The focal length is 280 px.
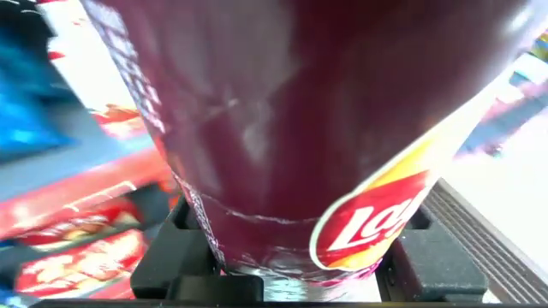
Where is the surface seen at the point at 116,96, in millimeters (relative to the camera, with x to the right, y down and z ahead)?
(-208, -79, 364)

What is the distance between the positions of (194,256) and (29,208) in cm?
41.4

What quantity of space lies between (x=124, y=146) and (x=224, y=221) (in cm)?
40.8

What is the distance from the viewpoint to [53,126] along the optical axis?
0.401m

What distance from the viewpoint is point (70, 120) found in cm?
43.0

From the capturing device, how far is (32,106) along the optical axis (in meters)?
0.378

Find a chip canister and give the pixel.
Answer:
[299,111]

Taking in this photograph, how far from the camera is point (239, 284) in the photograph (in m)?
0.066

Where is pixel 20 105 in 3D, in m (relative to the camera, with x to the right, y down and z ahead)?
(-0.335, -0.067, 0.361)

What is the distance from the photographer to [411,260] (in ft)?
0.238

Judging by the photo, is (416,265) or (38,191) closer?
(416,265)

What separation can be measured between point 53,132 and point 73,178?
0.083 m

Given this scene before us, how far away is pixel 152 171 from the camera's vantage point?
419mm

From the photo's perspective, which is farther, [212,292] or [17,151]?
[17,151]

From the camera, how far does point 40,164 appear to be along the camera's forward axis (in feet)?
1.275

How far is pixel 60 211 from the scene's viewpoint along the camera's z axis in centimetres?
37.8

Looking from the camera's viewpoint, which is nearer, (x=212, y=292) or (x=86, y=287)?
(x=212, y=292)

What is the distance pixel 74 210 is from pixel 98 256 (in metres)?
0.259
